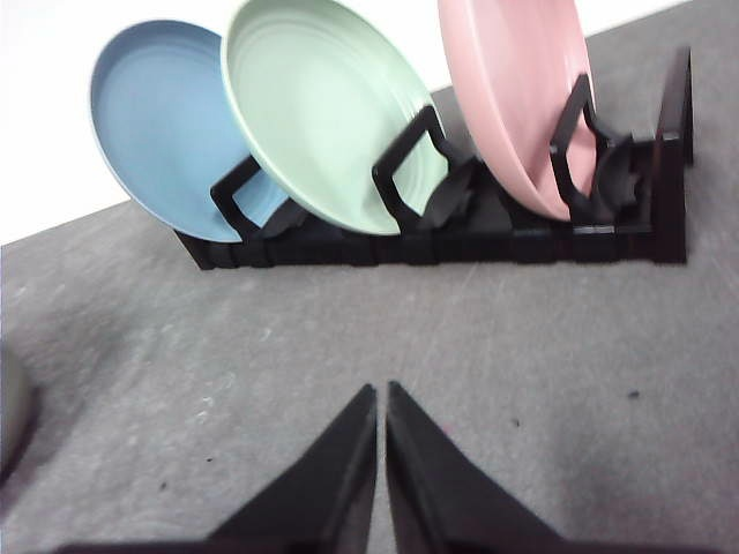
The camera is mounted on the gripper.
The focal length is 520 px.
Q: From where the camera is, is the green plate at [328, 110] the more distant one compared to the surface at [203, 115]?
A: no
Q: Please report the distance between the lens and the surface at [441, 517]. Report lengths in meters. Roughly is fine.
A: 0.07 m
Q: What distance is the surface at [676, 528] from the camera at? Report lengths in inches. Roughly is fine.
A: 7 in
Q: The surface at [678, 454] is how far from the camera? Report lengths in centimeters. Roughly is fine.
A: 21 cm
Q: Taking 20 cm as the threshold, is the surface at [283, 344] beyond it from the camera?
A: yes
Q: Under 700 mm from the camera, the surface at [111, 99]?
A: yes
